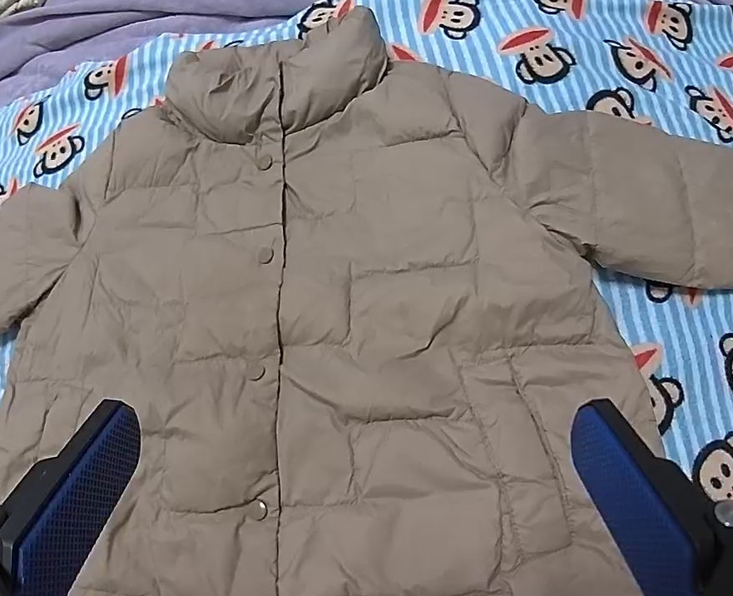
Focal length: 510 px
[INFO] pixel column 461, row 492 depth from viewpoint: 12 in
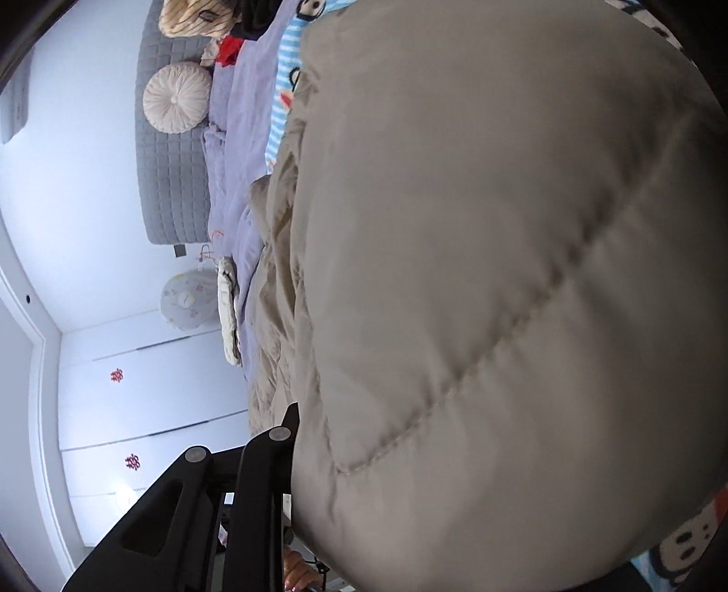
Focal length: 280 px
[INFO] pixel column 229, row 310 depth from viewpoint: 34 in
